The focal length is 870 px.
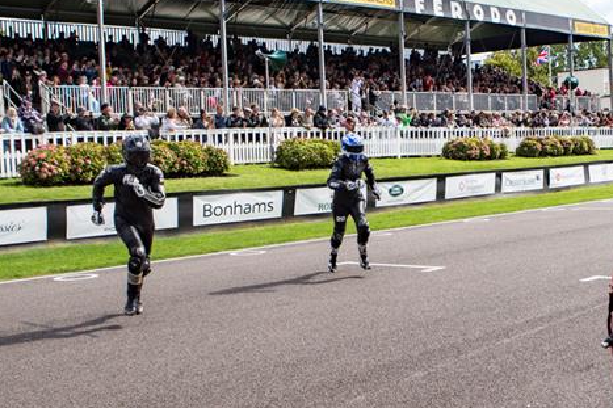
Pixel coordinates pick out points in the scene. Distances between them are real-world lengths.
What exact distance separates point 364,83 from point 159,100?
36.6 ft

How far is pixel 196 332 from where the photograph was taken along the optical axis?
857 cm

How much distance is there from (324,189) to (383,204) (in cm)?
215

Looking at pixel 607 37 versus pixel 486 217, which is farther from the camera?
pixel 607 37

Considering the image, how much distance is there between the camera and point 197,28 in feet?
132

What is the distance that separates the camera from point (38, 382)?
7062 millimetres

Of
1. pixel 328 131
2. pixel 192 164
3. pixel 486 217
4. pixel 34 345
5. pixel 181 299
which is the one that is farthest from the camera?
pixel 328 131

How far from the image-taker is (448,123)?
35.0 m

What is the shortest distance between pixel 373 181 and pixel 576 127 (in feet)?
99.1

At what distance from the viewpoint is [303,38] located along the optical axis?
43620 millimetres

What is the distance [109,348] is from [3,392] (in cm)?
142

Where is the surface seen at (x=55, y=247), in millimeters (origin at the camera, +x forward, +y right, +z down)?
(15794, -4262, 745)

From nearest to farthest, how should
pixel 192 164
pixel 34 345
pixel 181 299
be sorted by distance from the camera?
1. pixel 34 345
2. pixel 181 299
3. pixel 192 164

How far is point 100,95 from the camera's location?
26.4 metres

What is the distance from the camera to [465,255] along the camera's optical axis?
42.5ft

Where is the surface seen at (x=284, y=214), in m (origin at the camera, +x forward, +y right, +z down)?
(19.08, -0.45, 0.23)

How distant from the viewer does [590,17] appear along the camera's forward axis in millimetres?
42053

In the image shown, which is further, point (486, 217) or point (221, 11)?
point (221, 11)

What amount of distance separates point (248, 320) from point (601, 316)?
11.5ft

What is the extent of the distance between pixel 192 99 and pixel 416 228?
13.7 m

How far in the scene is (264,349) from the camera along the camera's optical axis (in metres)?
7.64

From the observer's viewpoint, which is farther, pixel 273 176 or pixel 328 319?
pixel 273 176

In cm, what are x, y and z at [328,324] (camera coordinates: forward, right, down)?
(854, 23, 118)
